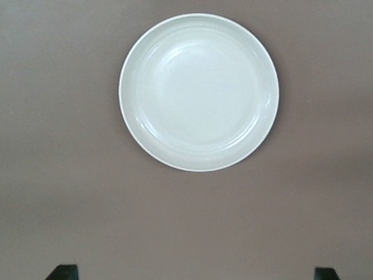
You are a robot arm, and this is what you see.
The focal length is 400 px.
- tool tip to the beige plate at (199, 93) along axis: 0.36 m
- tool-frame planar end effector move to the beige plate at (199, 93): left 0.02 m, up 0.07 m
